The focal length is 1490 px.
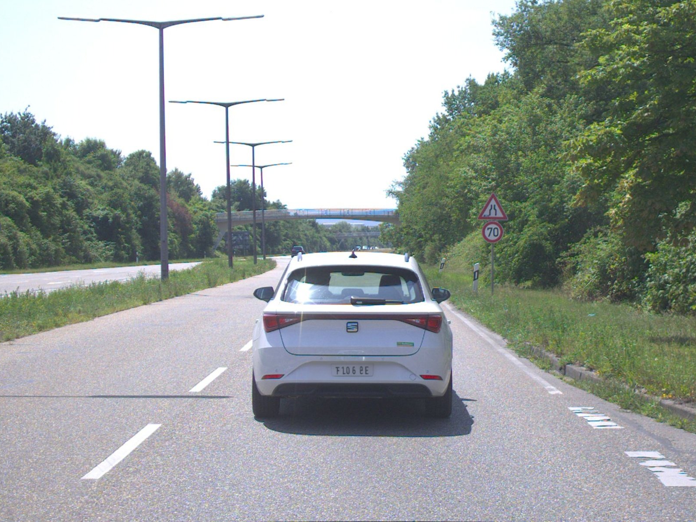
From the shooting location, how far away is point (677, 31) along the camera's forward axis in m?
22.0

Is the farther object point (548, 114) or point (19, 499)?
point (548, 114)

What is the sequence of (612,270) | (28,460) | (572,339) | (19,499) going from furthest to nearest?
(612,270)
(572,339)
(28,460)
(19,499)

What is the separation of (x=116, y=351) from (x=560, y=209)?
30416 mm

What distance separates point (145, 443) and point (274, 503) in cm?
289

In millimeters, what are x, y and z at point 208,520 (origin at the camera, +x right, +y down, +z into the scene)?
(-784, 1447, 8375)

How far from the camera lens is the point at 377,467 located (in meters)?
10.3

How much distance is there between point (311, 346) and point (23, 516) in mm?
3585

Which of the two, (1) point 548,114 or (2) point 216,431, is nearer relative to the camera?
(2) point 216,431

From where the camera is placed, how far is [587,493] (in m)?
9.21

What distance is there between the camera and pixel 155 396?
15.2m

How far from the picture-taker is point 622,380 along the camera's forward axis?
1501 cm

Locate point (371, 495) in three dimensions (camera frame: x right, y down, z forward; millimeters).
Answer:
(142, 1432, 9152)

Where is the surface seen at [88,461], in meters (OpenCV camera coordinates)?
(-1.82, 1.40, 10.52)

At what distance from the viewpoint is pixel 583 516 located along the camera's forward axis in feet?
27.5

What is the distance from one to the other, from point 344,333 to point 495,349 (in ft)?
35.4

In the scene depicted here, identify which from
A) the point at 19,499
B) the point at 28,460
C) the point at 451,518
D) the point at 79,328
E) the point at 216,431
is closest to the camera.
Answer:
the point at 451,518

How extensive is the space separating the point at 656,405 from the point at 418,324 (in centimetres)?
323

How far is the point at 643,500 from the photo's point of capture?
900cm

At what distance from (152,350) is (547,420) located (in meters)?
9.39

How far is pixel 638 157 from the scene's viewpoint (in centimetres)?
2127

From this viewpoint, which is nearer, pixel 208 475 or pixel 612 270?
pixel 208 475

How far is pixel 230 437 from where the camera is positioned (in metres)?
11.9
